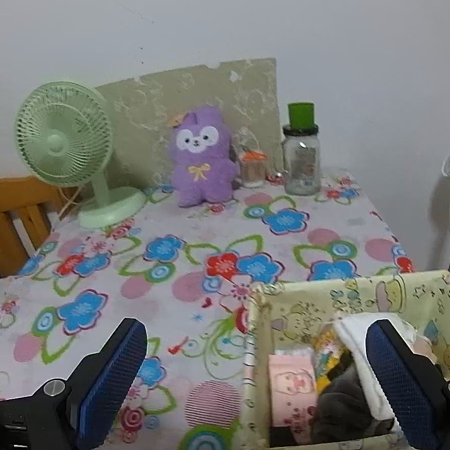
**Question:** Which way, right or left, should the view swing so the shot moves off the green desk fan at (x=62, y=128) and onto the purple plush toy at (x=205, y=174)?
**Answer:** right

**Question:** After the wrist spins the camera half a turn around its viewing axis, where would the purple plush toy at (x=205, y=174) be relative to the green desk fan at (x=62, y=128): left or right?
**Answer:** left

